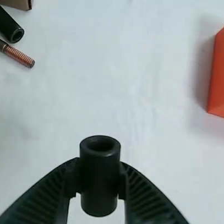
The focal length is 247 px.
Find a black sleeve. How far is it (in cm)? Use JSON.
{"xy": [100, 175], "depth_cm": 12.2}
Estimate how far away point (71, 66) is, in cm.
24.8
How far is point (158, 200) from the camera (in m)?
0.102
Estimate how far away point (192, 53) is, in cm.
27.9
